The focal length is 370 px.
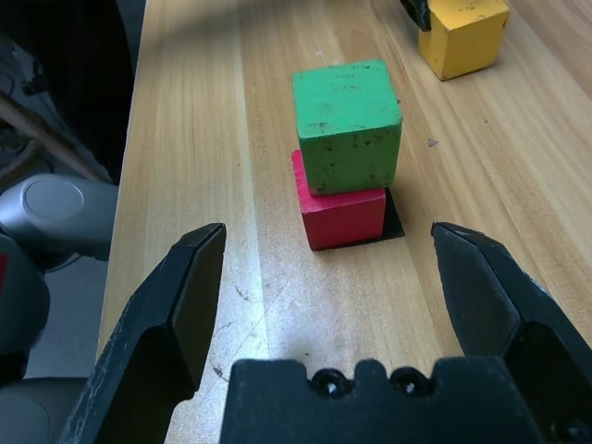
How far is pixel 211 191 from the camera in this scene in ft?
0.75

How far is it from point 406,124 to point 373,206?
0.10m

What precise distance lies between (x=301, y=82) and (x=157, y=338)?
0.377 ft

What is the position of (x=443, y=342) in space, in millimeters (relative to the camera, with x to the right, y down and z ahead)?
(69, 54, 164)

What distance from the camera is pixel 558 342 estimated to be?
0.07m

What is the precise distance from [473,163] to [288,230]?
0.380 ft

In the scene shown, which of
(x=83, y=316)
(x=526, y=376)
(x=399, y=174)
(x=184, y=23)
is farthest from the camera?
(x=83, y=316)

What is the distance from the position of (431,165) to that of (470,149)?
0.03m

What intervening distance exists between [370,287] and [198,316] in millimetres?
106

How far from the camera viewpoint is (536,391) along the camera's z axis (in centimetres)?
7.5

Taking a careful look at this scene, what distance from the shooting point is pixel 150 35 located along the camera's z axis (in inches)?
13.01

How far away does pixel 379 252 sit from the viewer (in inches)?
7.54

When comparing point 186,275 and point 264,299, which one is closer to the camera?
point 186,275

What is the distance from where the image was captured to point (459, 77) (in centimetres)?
25.1

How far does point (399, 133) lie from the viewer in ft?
0.45

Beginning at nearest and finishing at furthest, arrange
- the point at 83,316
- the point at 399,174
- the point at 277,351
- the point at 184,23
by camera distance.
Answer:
the point at 277,351
the point at 399,174
the point at 184,23
the point at 83,316

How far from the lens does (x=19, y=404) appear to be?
0.998 feet

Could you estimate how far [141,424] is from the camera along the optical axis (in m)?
0.07

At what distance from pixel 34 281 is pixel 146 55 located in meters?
0.26

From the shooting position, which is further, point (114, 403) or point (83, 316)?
point (83, 316)

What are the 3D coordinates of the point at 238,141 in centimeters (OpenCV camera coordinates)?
(-3.6, -5.5, 24.7)

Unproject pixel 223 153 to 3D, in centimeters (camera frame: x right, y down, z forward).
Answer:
(-4.5, -4.7, 24.4)

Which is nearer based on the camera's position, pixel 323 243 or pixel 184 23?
pixel 323 243
